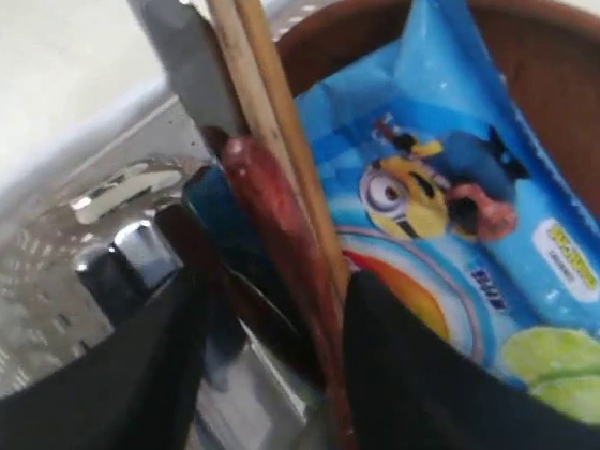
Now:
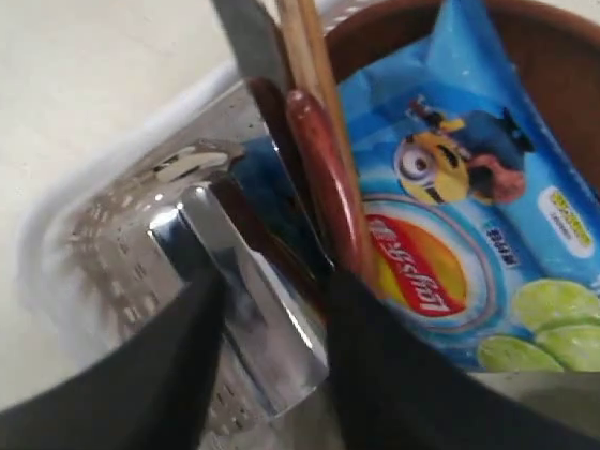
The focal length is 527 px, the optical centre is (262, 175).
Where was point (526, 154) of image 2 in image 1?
[518, 182]
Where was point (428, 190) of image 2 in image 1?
[400, 223]
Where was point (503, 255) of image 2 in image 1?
[490, 299]
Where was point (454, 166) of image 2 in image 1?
[431, 197]
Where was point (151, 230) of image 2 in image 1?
moved
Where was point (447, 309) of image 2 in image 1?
hidden
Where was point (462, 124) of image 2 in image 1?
[439, 148]
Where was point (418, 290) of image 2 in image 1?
hidden
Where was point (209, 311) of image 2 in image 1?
on the gripper
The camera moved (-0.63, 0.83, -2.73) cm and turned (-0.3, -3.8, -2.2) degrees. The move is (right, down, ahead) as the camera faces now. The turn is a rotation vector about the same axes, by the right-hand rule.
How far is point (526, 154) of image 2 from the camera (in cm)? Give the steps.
Match in image 1: (518, 182)
Lens distortion: small
With the camera's turn undone = (518, 182) rotated by (0.3, 3.8, 2.2) degrees = (562, 190)
Parallax in x = 562 − 526 = 36 px
Pixels from centre = 562 − 262 = 300 px
Depth = (focal length × move right − pixels from centre × move ahead) ÷ parallax = (527 × (-0.63) − 300 × (-2.73)) ÷ 36 = (-332.01 − (-819)) ÷ 36 = 486.99 ÷ 36 = 13.5 cm
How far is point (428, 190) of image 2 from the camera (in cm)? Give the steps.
Match in image 1: (400, 223)
Lens distortion: small
With the camera's turn undone = (400, 223) rotated by (0.3, 3.8, 2.2) degrees = (436, 227)
Parallax in y = 227 − 190 = 37 px
Pixels from centre = 227 − 175 = 52 px
Depth = (focal length × move down − pixels from centre × move ahead) ÷ parallax = (527 × 0.83 − 52 × (-2.73)) ÷ 37 = (437.41 − (-141.96)) ÷ 37 = 579.37 ÷ 37 = 15.7 cm
